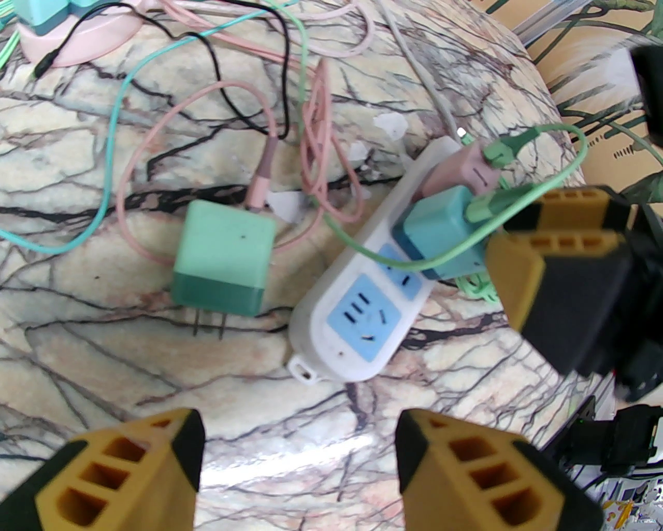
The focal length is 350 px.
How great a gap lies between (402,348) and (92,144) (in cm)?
22.1

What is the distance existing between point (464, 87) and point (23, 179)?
0.406m

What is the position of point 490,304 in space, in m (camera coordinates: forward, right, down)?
(0.251, 0.155, 0.040)

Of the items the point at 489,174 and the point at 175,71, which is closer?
the point at 489,174

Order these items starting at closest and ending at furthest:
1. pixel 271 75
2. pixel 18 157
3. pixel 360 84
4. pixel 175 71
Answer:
pixel 18 157 < pixel 175 71 < pixel 271 75 < pixel 360 84

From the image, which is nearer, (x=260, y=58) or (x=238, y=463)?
(x=238, y=463)

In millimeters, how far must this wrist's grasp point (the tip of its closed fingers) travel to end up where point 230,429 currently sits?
83

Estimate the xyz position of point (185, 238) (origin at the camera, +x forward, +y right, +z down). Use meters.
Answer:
(0.140, -0.049, -0.007)

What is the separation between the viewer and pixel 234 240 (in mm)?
146

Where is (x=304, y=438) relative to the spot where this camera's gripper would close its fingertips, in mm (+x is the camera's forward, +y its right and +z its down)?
(78, 7, 54)

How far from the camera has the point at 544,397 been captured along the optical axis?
269mm

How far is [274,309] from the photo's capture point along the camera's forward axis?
0.591ft

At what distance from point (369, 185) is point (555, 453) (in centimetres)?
39.1

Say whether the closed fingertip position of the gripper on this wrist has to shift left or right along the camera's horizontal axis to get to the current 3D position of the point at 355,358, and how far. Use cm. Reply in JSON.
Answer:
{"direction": "right", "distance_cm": 3.2}

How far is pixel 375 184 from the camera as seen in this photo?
0.226 m

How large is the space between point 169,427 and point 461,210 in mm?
146

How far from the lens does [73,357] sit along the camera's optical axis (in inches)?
5.24

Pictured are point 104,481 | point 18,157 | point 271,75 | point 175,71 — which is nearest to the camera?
point 104,481

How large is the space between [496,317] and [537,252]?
0.576 feet

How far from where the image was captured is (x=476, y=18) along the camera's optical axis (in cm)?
42.9

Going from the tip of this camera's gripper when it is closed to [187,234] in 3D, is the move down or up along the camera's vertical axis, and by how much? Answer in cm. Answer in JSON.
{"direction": "up", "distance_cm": 5.4}

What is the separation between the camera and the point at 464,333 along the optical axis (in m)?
0.232

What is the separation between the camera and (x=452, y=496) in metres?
0.050

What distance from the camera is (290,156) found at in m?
0.205

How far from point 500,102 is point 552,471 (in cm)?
43.9

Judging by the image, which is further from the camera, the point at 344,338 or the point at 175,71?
the point at 175,71

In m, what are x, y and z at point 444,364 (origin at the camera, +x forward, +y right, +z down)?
(0.218, 0.100, 0.076)
